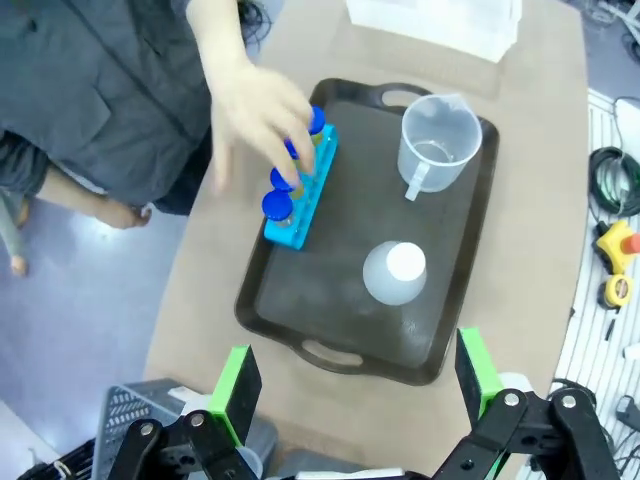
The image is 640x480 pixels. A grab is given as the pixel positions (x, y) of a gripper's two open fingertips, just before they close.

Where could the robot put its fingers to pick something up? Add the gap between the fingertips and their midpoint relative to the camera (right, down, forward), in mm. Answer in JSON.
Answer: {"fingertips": [[402, 201], [431, 152]], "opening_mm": 73, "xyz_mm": [113, -82, 416]}

